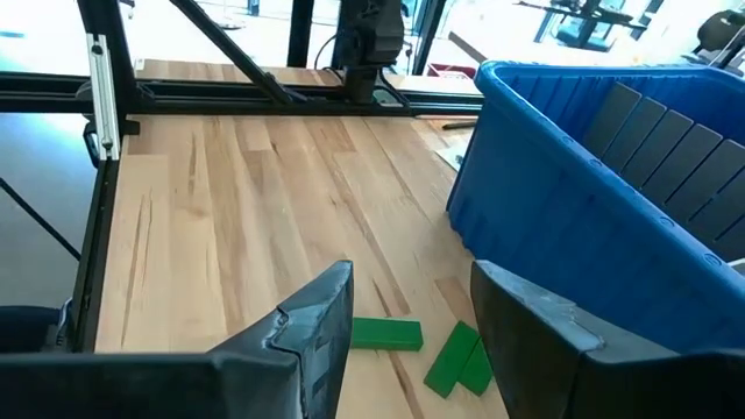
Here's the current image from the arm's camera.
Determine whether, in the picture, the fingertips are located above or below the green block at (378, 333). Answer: Above
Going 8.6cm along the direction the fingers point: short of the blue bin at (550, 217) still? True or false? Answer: True
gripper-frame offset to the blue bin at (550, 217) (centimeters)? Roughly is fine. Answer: Right: 13cm, down: 6cm, forward: 20cm
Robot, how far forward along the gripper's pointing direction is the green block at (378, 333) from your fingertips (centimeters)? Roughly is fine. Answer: 19cm
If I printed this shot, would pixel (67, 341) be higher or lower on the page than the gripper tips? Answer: Lower
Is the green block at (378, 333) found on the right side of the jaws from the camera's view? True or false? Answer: False
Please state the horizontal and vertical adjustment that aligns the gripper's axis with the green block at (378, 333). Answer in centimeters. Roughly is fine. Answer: Left: 1cm, down: 17cm
